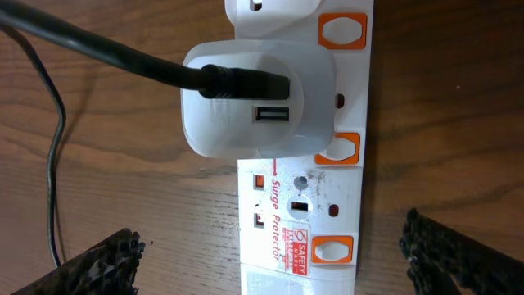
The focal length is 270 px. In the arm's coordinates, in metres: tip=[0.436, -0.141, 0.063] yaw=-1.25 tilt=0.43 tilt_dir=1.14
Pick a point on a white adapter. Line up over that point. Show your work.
White adapter: pixel (248, 128)
Going straight down, the gripper lands at: (288, 201)
Error right in the picture ≈ -0.009 m
Error up in the picture ≈ 0.040 m
Picture right, in the arm's axes = (cos(yaw), sin(yaw)) = (cos(-1.25), sin(-1.25)) = (0.315, -0.949)
Picture up, in the arm's axes = (-sin(yaw), cos(yaw)) = (0.949, 0.315)
Move = error right × picture right + error up × picture up = -0.009 × (0.315, -0.949) + 0.040 × (0.949, 0.315) = (0.035, 0.021) m
Target = tip + move = (0.436, -0.141) + (0.035, 0.021) = (0.471, -0.120) m
Distance to move = √(0.035² + 0.021²) = 0.041 m
Lined up before moving (within 0.02 m)? 0.041 ≥ 0.02, so no
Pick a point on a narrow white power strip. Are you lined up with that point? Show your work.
Narrow white power strip: pixel (299, 192)
Going straight down, the gripper lands at: (288, 201)
Error right in the picture ≈ 0.005 m
Error up in the picture ≈ 0.006 m
Picture right, in the arm's axes = (cos(yaw), sin(yaw)) = (cos(-1.25), sin(-1.25)) = (0.315, -0.949)
Picture up, in the arm's axes = (-sin(yaw), cos(yaw)) = (0.949, 0.315)
Move = error right × picture right + error up × picture up = 0.005 × (0.315, -0.949) + 0.006 × (0.949, 0.315) = (0.007, -0.003) m
Target = tip + move = (0.436, -0.141) + (0.007, -0.003) = (0.443, -0.144) m
Distance to move = √(0.007² + (-0.003)²) = 0.008 m
Lined up (within 0.02 m)? 0.008 < 0.02, so yes
